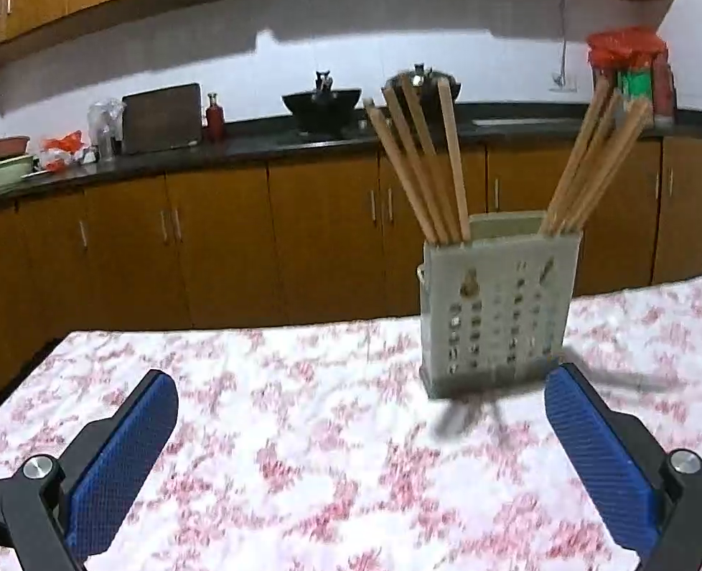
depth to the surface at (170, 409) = 0.110 metres
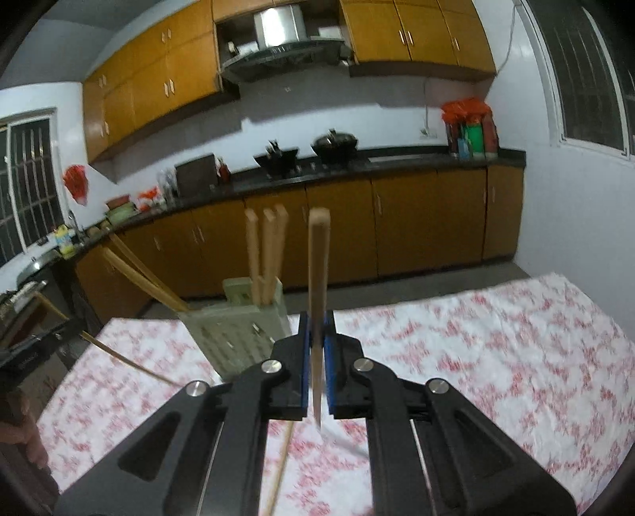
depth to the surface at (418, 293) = 1.431 metres
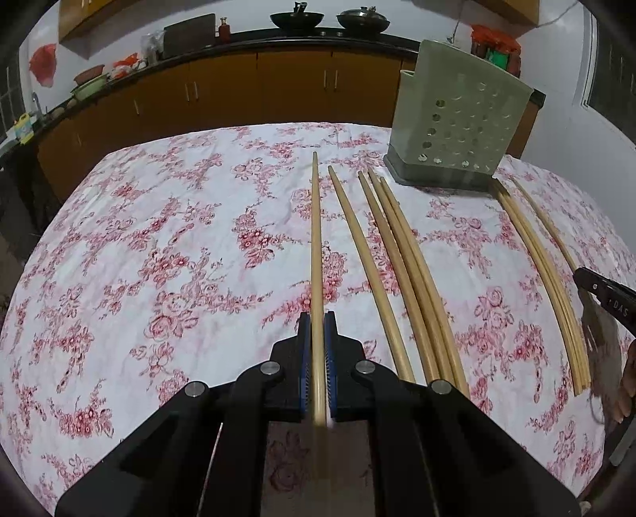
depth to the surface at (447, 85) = 0.142 metres
